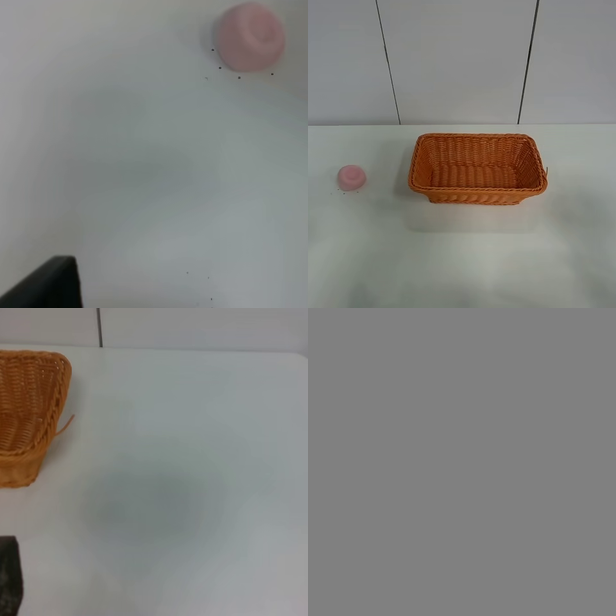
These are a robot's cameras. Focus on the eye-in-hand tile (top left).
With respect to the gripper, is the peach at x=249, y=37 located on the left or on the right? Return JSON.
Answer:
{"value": "right"}
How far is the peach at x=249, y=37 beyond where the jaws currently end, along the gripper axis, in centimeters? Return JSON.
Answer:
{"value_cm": 34.3}
